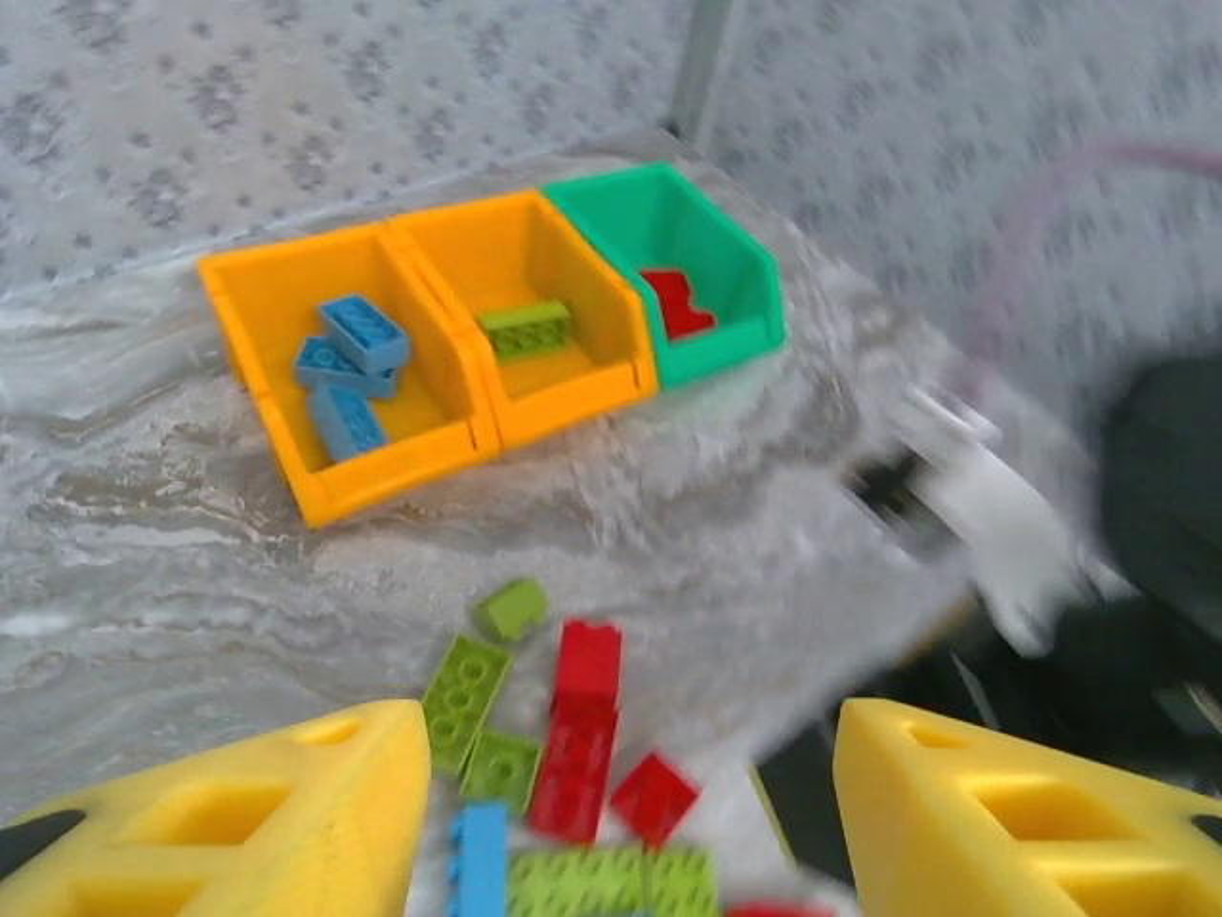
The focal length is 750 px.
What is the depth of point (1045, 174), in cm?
60.9
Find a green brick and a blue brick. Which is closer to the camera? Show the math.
Green brick: pixel (461, 696), depth ≈ 37.4 cm
Blue brick: pixel (363, 333), depth ≈ 48.0 cm
Compare the depths: 37.4 < 48.0
Answer: green brick
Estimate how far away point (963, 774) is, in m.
0.069
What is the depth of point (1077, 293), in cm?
62.7
